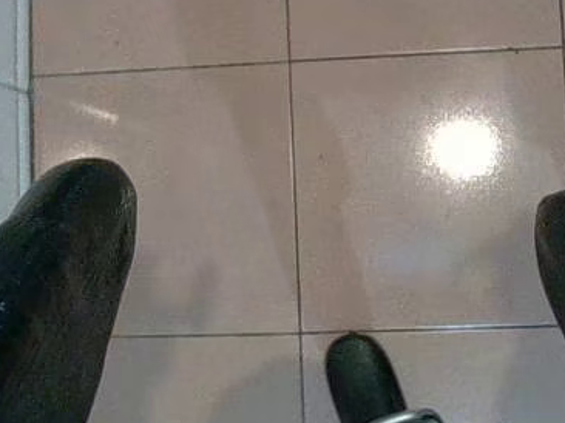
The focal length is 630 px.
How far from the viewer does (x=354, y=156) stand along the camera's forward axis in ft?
2.20

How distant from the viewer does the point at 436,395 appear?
25.80 inches

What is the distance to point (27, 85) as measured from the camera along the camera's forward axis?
0.68 metres

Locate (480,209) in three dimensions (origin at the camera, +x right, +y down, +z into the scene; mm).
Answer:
(206, -3, 650)

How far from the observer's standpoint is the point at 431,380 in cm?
65.7

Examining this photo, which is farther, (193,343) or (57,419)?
(193,343)

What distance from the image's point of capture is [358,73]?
2.198 feet

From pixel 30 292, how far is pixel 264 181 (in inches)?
24.25

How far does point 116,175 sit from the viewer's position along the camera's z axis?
0.10 m

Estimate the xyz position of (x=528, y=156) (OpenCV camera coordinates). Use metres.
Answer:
(0.256, -0.057, 0.645)

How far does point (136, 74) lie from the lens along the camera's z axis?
694mm

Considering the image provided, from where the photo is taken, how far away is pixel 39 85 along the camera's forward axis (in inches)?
27.89

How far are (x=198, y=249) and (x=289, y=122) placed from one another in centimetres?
16.9

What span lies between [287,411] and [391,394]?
0.12 meters

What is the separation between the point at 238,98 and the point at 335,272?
21.5 centimetres

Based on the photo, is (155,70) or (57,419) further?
(155,70)

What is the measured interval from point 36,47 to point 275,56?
272mm

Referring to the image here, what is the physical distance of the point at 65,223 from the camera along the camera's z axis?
7.8cm

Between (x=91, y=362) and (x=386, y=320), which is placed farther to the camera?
(x=386, y=320)

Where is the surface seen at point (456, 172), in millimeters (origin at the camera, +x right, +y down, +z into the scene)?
(181, -42, 653)

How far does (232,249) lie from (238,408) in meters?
0.17
